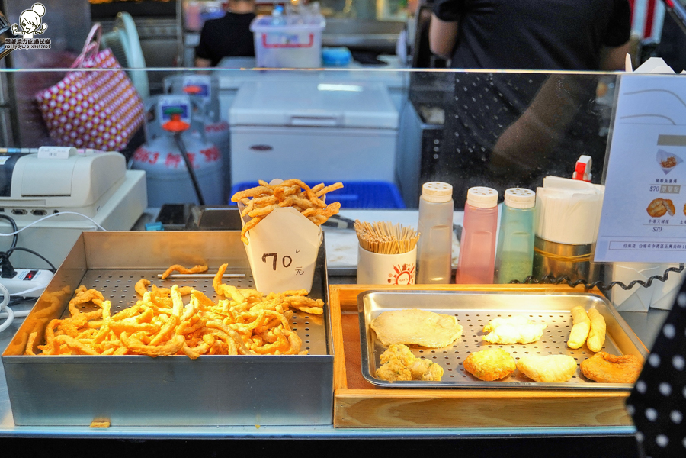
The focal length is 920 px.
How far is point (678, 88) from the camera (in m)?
1.20
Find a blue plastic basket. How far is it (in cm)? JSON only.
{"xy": [354, 194], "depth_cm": 203.4}
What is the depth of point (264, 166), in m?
2.12
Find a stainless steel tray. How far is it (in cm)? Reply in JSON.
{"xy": [474, 334], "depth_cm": 124.9}
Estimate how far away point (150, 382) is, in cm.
109.9
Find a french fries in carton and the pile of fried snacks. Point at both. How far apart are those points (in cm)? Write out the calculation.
French fries in carton: at (283, 231), depth ≈ 122.9 cm
Pile of fried snacks: at (179, 324), depth ≈ 113.9 cm
Offset across the image ≈ 16.8 cm
Depth offset = 122.9 − 113.9 = 9.0 cm
Straight-line distance = √(offset across the image² + depth offset²) = √(16.8² + 9.0²) = 19.1 cm
